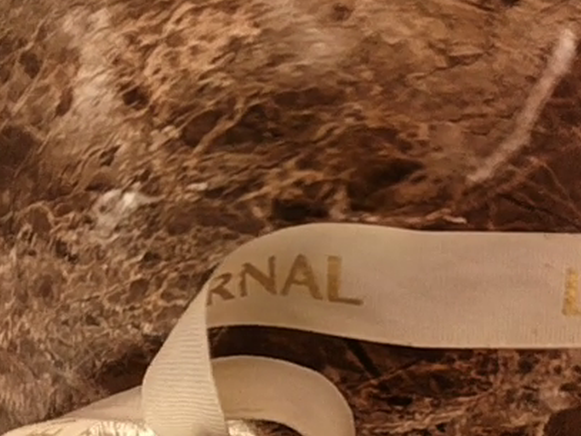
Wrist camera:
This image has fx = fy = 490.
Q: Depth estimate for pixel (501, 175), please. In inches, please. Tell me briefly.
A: Roughly 3.7 inches.
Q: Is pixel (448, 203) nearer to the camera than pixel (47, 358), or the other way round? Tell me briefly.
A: Pixel (448, 203), I think.
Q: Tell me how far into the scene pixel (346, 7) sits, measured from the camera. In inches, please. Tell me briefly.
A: About 4.0 inches.
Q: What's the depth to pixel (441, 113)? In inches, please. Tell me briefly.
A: Roughly 3.8 inches.
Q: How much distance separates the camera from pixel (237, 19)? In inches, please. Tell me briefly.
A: About 4.2 inches.
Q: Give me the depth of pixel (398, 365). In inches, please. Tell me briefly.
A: 4.0 inches or so.
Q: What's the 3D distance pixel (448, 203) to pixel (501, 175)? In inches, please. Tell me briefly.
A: Around 0.5 inches, point to point.
